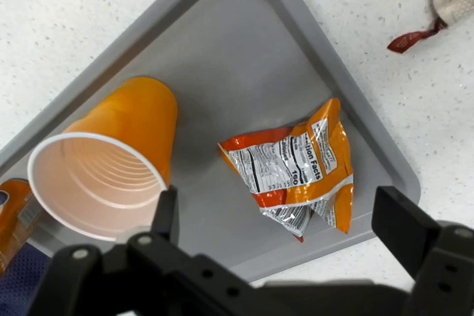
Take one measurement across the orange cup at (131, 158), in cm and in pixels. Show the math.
True span ≈ 11.1 cm
Endpoints: (52, 215), (175, 127)
Span in pixels = √((175 - 52)² + (215 - 127)²) = 151 px
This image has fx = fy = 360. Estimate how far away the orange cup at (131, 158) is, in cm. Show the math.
Depth = focal length × true span / span in pixels = 360 × 11.1 / 151 = 26.5 cm
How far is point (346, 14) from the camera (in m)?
0.262
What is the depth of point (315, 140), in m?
0.301
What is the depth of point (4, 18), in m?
0.303
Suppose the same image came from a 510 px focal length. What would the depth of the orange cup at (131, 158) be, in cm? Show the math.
Depth = focal length × true span / span in pixels = 510 × 11.1 / 151 = 37.5 cm
